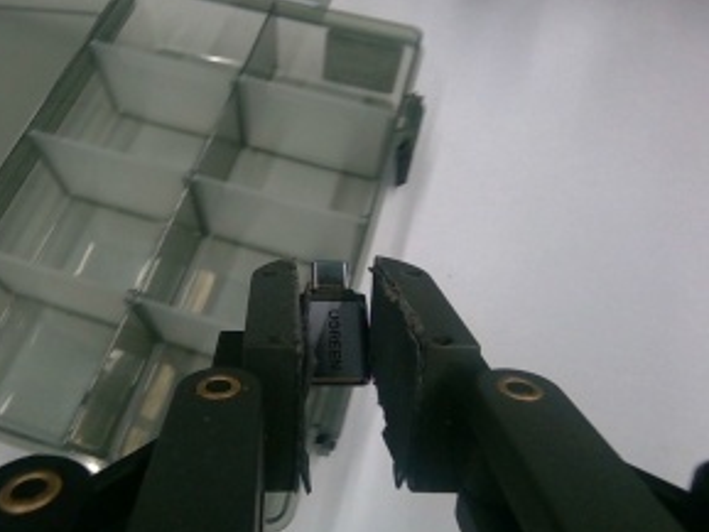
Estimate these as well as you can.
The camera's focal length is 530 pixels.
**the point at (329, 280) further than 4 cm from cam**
yes

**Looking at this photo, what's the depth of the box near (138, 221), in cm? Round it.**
about 22 cm

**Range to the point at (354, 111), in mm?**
about 205 mm

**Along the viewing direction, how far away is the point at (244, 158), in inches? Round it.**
about 9 in

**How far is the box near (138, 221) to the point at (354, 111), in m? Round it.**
about 0.10 m

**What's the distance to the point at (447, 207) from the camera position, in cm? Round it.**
about 24 cm

